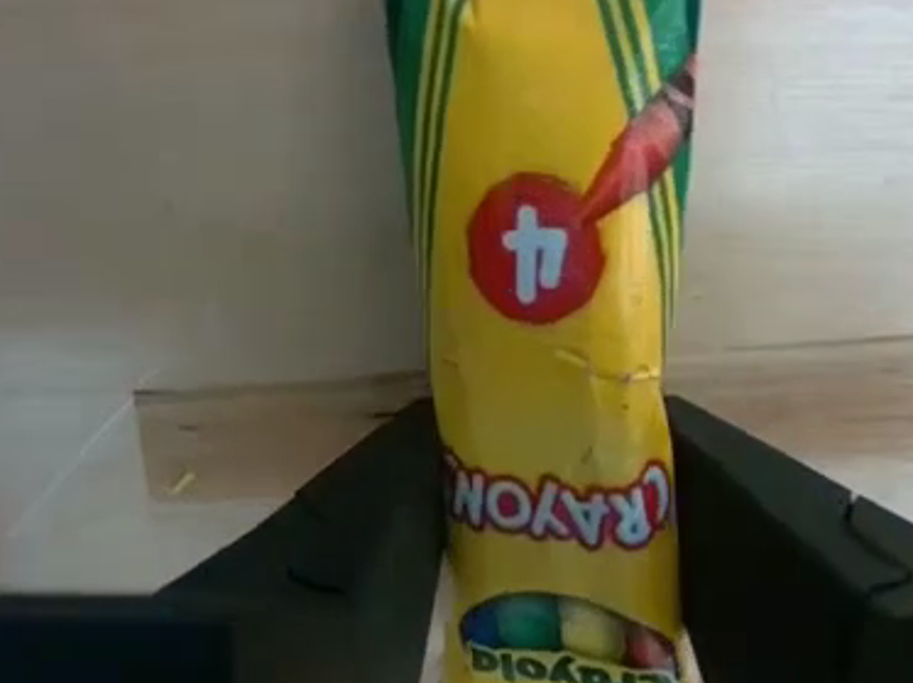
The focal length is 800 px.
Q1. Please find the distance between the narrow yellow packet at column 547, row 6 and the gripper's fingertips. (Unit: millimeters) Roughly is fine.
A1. 56 mm

